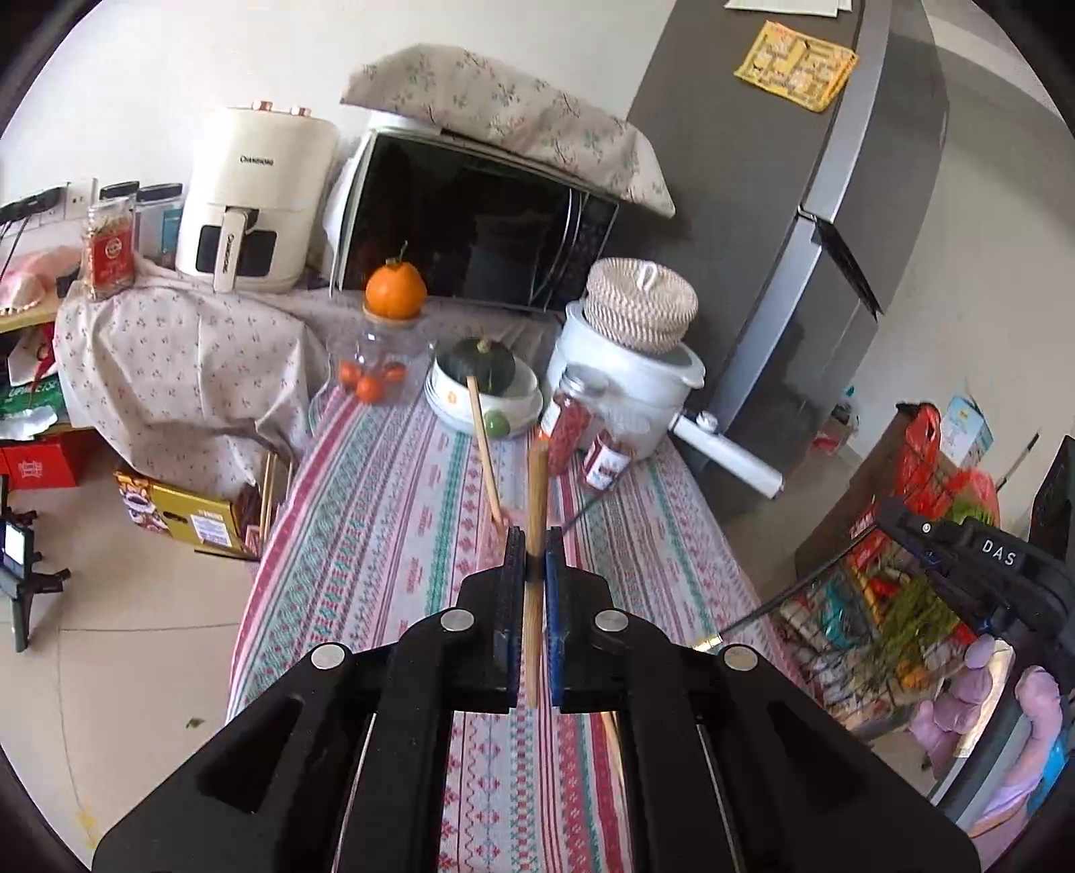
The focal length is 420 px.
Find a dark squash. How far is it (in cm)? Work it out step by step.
Position in the image: (483, 358)
Opposite edges: (448, 348), (513, 378)
Span in pixels = √((513 - 448)² + (378 - 348)²) = 72 px
Real span ≈ 9.9 cm
Distance from the camera = focal length × real span / span in pixels = 420 × 9.9 / 72 = 57.8 cm
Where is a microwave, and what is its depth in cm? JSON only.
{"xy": [490, 225], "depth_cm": 58.5}
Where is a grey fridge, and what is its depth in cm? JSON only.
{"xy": [800, 210], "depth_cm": 53.6}
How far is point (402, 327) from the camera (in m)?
0.513
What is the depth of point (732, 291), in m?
0.679
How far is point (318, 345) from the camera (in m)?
0.563
